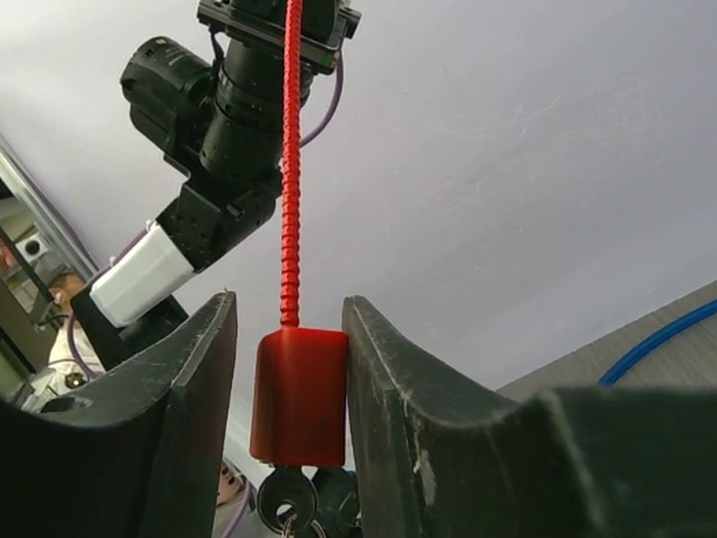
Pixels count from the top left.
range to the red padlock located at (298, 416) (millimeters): 125
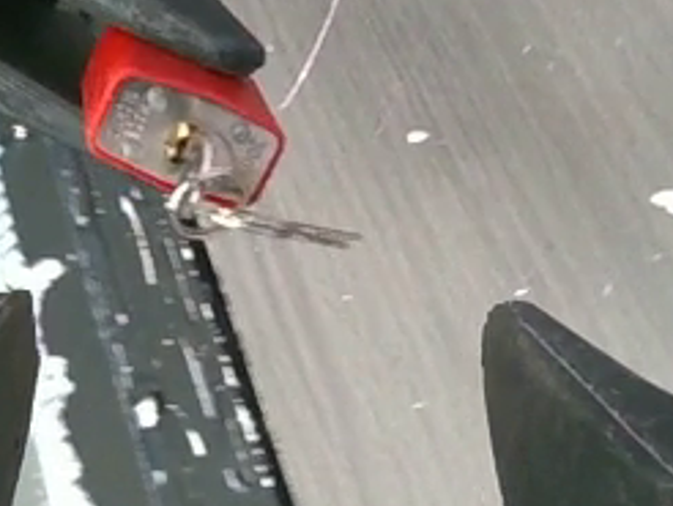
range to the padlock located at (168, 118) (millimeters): 184
